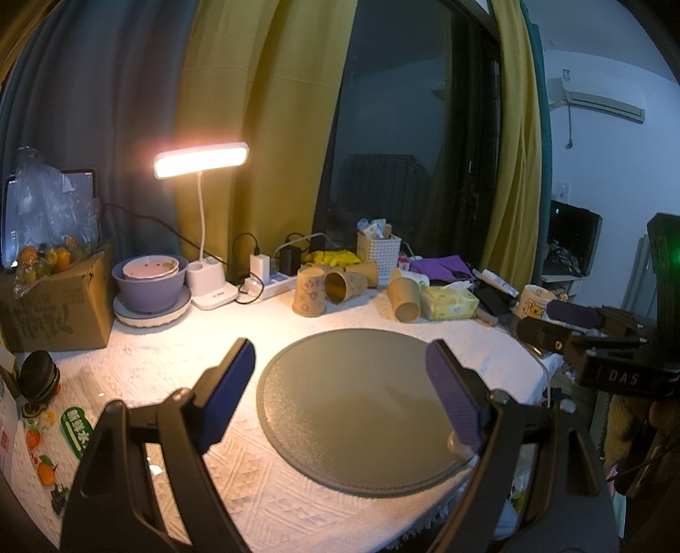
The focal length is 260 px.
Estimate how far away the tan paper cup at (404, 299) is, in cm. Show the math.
Real span ≈ 6.1 cm
Opposite edges: (390, 301), (419, 297)
Apparent span = √((419 − 390)² + (301 − 297)²) = 29 px
Distance = focal length × real span / apparent span = 260 × 6.1 / 29 = 54.7 cm
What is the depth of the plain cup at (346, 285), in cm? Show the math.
Real span ≈ 6.0 cm
Opposite edges: (346, 272), (346, 300)
Apparent span = 300 − 272 = 28 px
Distance = focal length × real span / apparent span = 260 × 6.0 / 28 = 55.7 cm
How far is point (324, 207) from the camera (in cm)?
71.5
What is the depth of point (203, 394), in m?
0.074
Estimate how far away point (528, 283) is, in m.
1.038
